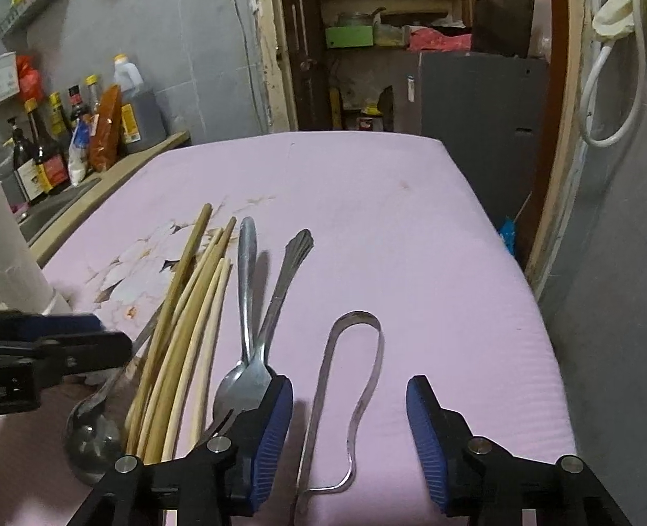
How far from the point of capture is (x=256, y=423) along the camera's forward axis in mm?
84

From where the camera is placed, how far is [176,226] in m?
0.28

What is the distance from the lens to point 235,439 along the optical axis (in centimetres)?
7.6

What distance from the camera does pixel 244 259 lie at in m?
0.19

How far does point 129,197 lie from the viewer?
386 millimetres

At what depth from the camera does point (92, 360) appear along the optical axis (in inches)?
4.23

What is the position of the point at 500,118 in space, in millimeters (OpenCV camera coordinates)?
(588, -519, 908)

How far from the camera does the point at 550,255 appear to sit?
2.574 feet

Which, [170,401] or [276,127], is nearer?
[170,401]

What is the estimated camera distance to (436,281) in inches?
7.24

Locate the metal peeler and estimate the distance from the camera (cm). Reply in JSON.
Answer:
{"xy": [350, 407], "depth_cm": 12.9}

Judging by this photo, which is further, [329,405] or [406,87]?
[406,87]

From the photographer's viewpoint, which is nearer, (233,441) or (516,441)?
(233,441)

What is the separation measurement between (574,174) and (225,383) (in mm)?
884

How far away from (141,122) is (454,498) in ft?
2.60

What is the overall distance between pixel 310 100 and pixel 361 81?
0.91 m

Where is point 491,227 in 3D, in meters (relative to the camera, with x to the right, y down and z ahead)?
(0.130, -0.031, 0.227)

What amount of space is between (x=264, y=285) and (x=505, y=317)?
145 mm
